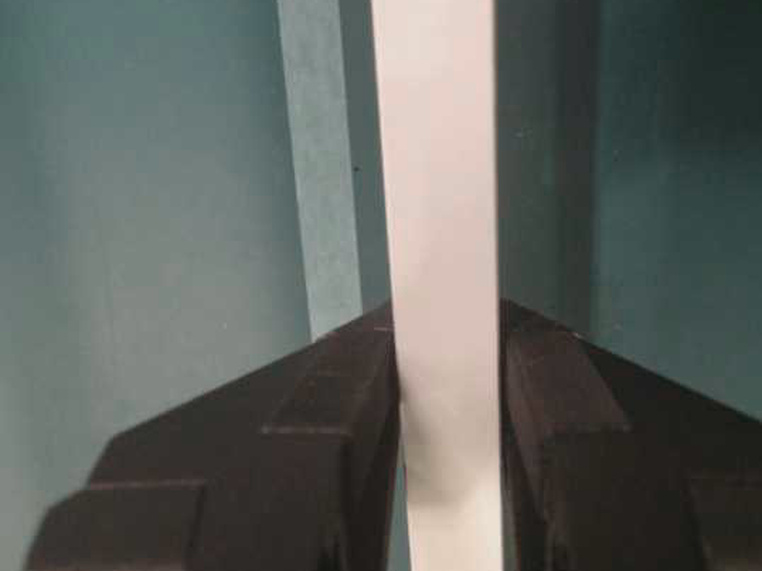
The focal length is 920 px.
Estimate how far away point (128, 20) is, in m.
0.183
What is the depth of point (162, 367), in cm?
21.5
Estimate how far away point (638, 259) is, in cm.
20.1
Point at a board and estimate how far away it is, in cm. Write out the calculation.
Position in the image: (434, 136)
Edge pixels: (388, 256), (497, 254)
Span in the image = sqrt((497 - 388)^2 + (256 - 254)^2) = 109 px
True span ≈ 1.5 cm
Distance = focal length * true span / span in the image = 920 * 1.5 / 109 = 12.7 cm
